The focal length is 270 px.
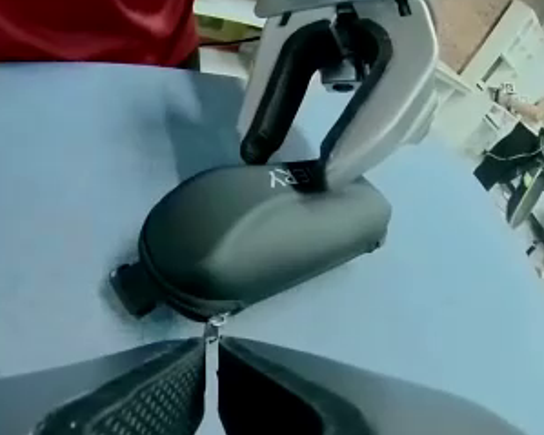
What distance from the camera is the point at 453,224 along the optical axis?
12.34 inches

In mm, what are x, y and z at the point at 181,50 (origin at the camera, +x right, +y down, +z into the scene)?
(-109, -215, 299)

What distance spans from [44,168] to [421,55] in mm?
219

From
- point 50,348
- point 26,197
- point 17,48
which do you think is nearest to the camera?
point 50,348

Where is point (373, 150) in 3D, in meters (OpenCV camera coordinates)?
(0.042, -0.027, 0.109)

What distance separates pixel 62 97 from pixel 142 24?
0.409ft

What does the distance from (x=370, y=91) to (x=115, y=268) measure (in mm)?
151

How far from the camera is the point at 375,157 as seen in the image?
0.11m

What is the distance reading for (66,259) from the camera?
11.7cm

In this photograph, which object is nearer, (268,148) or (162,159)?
(268,148)

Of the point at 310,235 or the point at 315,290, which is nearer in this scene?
the point at 310,235

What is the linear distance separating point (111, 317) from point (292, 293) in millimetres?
105

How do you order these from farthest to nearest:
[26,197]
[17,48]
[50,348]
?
[17,48], [26,197], [50,348]

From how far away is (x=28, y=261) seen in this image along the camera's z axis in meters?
0.11

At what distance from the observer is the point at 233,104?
0.26 metres

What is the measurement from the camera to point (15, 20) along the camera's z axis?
14.5cm

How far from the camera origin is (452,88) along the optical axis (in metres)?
2.76

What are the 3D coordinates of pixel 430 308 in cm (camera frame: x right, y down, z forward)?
(13.4, 7.5, 21.8)

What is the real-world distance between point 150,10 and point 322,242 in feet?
0.95

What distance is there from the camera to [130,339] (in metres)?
0.11

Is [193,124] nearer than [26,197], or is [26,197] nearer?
[26,197]

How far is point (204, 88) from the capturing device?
256mm

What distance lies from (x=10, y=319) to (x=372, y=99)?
0.20 metres
